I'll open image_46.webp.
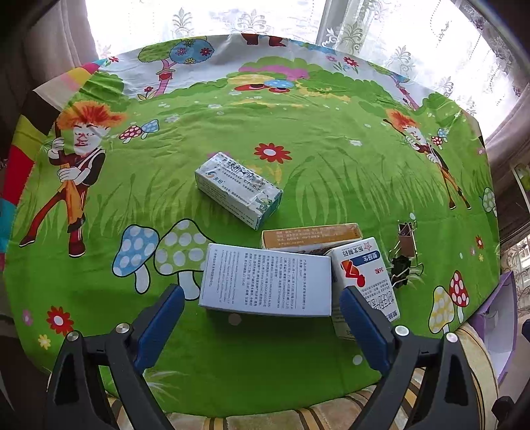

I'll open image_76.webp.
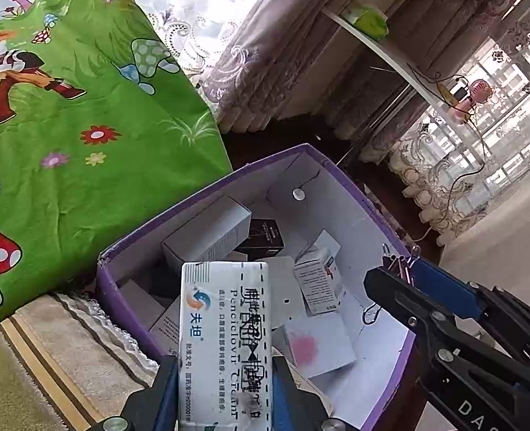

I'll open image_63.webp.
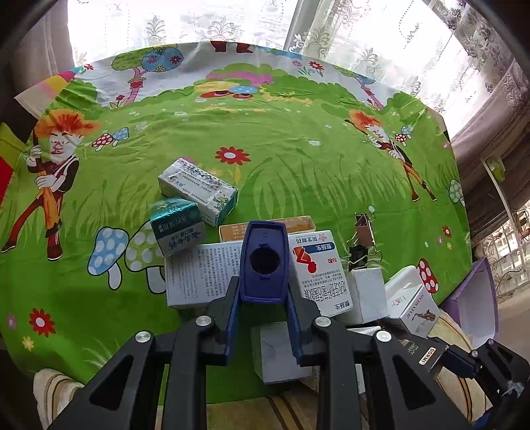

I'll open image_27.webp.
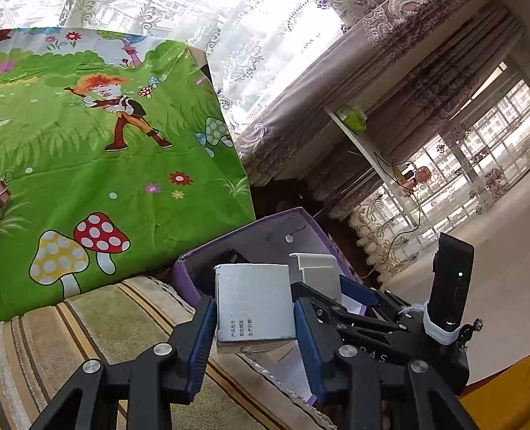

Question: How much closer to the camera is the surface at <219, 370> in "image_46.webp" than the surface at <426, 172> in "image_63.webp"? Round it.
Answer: 0.21 meters.

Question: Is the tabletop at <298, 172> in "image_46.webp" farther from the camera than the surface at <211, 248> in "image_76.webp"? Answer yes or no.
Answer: No.

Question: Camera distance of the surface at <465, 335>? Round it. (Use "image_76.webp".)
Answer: 0.11 meters.

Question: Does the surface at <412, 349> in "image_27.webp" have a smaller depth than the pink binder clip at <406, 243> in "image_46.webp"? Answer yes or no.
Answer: Yes.

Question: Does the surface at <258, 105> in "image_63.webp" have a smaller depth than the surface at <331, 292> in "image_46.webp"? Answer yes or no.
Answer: No.

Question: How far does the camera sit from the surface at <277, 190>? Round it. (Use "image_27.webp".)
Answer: 1.67 meters.

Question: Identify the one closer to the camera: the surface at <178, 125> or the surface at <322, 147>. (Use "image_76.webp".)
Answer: The surface at <178, 125>.

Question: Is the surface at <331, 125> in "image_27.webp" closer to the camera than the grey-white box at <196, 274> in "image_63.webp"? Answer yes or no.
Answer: No.

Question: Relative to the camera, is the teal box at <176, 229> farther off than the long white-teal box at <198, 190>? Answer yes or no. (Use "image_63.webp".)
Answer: No.

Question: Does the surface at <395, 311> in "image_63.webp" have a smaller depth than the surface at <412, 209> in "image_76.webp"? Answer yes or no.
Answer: Yes.

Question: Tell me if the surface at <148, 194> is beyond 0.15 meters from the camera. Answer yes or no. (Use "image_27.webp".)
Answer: Yes.

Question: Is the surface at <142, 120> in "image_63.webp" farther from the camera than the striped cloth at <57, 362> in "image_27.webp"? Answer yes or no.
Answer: Yes.

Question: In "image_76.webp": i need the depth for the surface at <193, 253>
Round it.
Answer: 0.28 meters.

